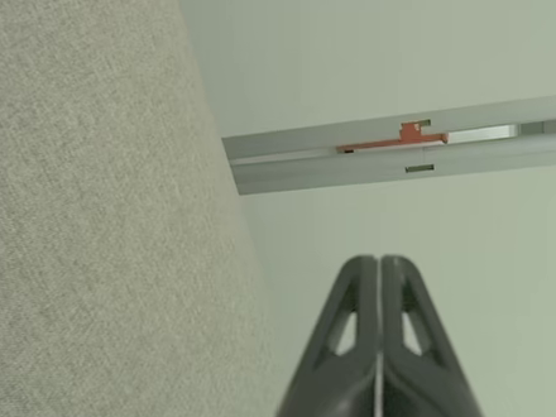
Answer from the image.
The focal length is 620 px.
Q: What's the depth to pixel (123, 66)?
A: Estimated at 30.7 centimeters.
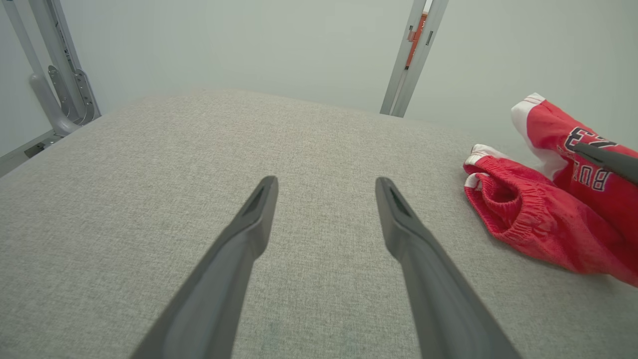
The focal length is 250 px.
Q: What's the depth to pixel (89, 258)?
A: Estimated at 17.5 centimeters.
